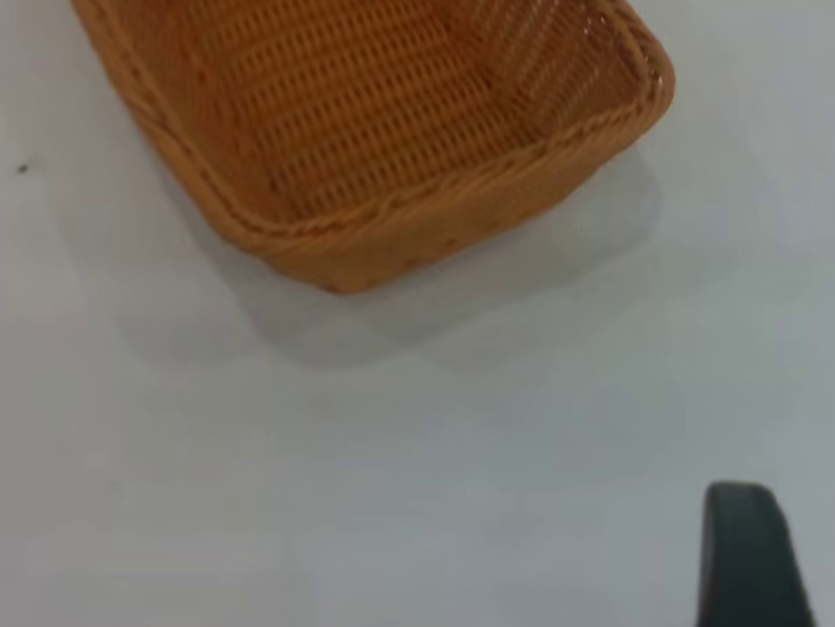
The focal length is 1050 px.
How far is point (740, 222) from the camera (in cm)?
51.1
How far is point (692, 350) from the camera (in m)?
0.474
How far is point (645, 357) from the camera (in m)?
0.470
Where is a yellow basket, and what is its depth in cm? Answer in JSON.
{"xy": [572, 139], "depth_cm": 41.5}
